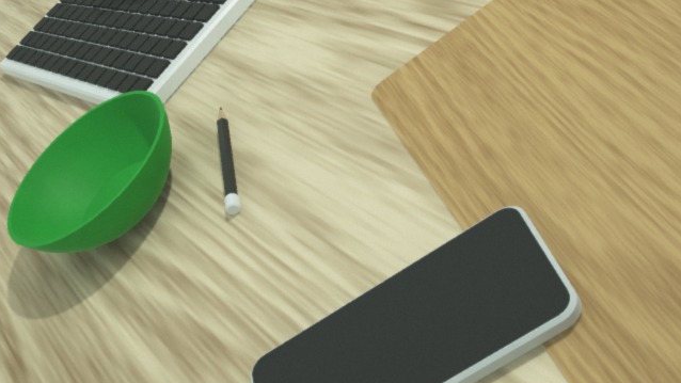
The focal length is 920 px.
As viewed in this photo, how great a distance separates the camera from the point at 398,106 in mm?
503

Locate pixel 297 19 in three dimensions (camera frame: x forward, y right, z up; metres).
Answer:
(0.632, -0.030, 0.118)

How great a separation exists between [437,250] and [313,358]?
7.2cm

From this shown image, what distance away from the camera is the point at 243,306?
46.6 centimetres

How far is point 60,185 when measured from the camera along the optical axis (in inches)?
24.26

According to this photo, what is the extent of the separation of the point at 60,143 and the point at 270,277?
22.9cm

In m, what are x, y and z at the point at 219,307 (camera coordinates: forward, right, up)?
(0.476, -0.062, -0.060)

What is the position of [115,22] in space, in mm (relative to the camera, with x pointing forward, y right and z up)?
(766, -188, 141)

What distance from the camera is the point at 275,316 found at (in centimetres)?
44.9

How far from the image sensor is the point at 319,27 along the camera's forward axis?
1.996 feet

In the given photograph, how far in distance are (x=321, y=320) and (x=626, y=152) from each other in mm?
150

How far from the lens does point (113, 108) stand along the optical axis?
614 millimetres

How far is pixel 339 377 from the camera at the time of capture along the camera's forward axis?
1.275ft

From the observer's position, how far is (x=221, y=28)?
0.672 metres

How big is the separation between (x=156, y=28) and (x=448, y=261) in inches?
15.72

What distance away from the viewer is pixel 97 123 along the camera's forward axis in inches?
24.45
